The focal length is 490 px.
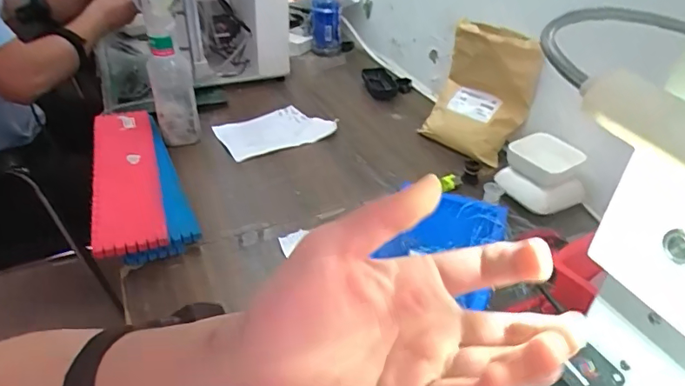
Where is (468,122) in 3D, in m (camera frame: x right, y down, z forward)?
(0.205, -0.115, 0.789)

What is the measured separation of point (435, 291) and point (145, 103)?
771 millimetres

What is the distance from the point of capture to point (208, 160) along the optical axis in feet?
2.551

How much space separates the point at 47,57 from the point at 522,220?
794mm

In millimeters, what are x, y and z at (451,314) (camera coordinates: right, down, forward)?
(52, 58, 232)

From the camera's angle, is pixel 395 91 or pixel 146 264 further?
pixel 395 91

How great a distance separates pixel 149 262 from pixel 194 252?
2.03 inches

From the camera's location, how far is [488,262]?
227 mm

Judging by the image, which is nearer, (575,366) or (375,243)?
(375,243)

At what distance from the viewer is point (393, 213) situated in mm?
226

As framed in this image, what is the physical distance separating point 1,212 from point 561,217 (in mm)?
914

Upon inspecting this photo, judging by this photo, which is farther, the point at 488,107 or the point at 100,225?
the point at 488,107

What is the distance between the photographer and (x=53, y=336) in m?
0.358

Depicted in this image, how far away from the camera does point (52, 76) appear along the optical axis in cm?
80.0

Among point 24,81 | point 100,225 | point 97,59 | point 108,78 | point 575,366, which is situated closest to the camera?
point 575,366

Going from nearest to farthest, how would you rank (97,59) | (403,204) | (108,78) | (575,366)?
(403,204) < (575,366) < (108,78) < (97,59)

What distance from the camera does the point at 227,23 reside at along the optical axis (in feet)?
3.085

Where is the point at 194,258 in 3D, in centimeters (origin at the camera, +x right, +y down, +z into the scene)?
(-17.7, 7.8, 58.2)

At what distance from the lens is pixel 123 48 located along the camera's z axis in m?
1.106

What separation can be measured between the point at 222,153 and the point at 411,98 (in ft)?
1.382

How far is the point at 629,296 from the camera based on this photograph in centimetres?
34.9

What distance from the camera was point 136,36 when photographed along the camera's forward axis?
3.593 ft

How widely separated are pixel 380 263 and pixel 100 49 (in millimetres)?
1006
